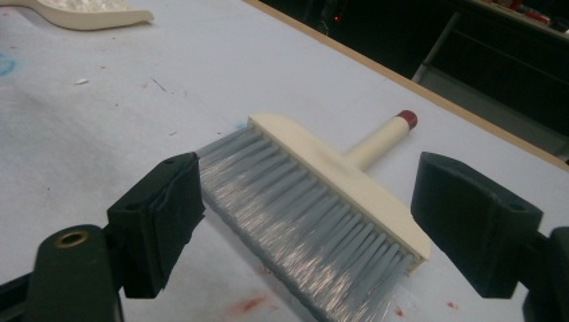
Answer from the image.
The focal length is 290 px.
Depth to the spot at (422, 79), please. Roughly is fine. ~1575 mm.
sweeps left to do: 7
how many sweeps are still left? there are 7 sweeps left to do.
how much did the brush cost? i can't tell its price from the photo.
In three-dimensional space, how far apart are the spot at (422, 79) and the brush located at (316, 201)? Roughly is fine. ~1628 mm.
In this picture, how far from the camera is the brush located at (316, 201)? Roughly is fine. ~195 mm.
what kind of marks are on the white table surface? reddish and blue smudges
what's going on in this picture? a cream-handled brush with grey bristles lies on a pale, stained tabletop between two dark gripper fingers.
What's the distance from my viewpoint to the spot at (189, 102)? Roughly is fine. ~261 mm.
